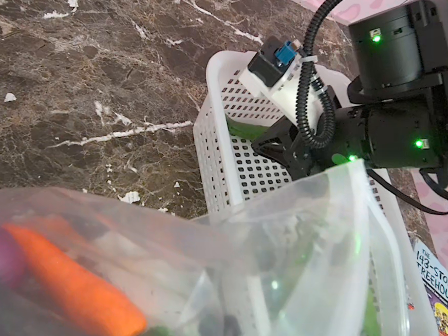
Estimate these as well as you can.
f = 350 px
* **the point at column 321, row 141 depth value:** 12.4 inches
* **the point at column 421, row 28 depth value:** 9.8 inches
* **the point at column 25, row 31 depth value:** 13.8 inches
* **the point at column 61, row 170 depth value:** 13.2 inches
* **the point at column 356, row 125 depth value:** 12.2 inches
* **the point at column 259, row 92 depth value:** 12.8 inches
